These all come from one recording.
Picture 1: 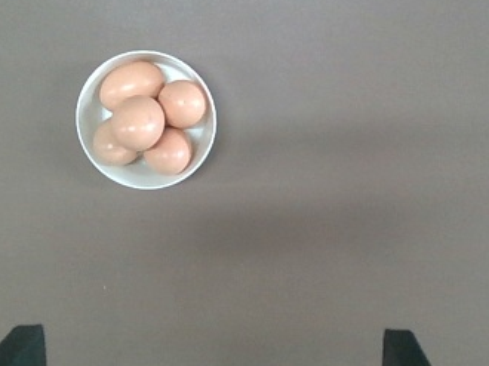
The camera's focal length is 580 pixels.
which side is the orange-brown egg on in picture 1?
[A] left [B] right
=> [A] left
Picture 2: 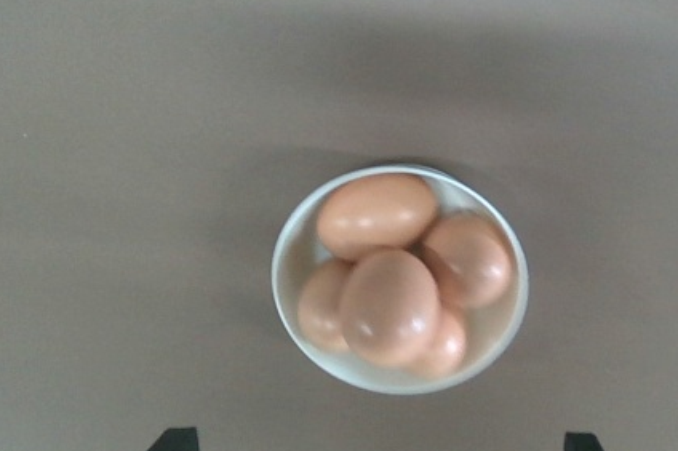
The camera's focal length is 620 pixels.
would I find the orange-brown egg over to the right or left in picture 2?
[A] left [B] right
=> [B] right
